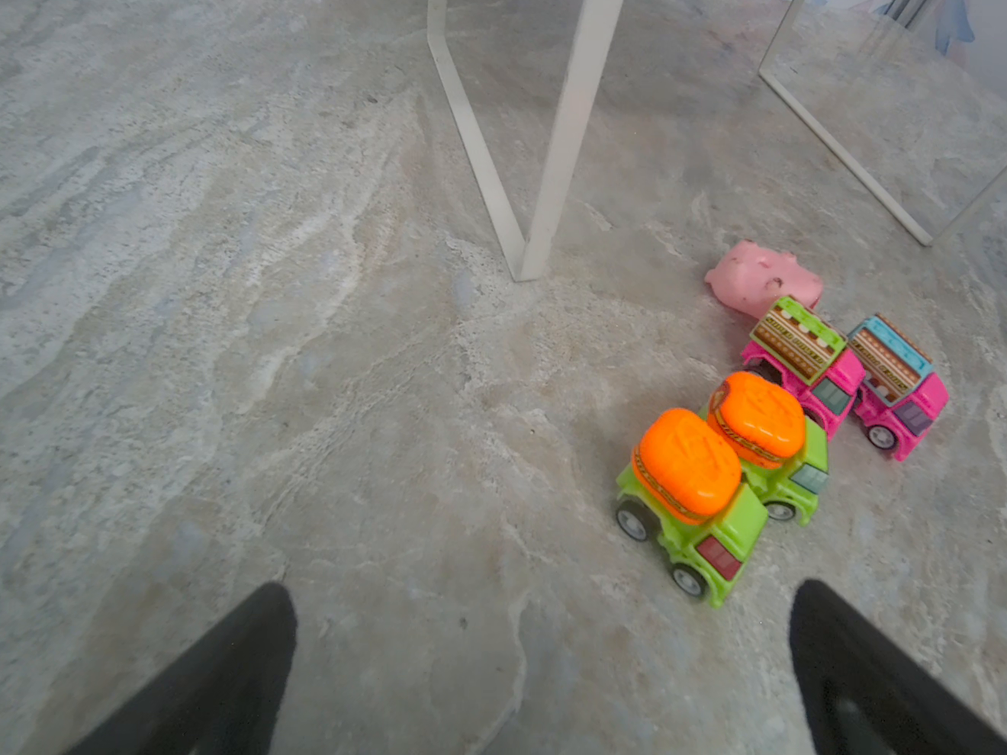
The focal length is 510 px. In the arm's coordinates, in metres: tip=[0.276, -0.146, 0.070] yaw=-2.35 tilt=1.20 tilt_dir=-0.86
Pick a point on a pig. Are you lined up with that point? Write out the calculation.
Pig: at (761, 277)
Where the gripper would land if lowered straight down: (489, 674)
Error right in the picture ≈ 0.112 m
Error up in the picture ≈ 0.141 m
Picture right, in the arm's axes = (cos(yaw), sin(yaw)) = (cos(-2.35), sin(-2.35)) = (-0.703, -0.711)
Picture up, in the arm's axes = (-sin(yaw), cos(yaw)) = (0.711, -0.703)
Move = error right × picture right + error up × picture up = 0.112 × (-0.703, -0.711) + 0.141 × (0.711, -0.703) = (0.022, -0.179) m
New position = tip + move = (0.276, -0.146) + (0.022, -0.179) = (0.298, -0.325) m
Distance to move = √(0.022² + (-0.179)²) = 0.180 m
Lined up (within 0.02 m)? 0.180 ≥ 0.02, so no
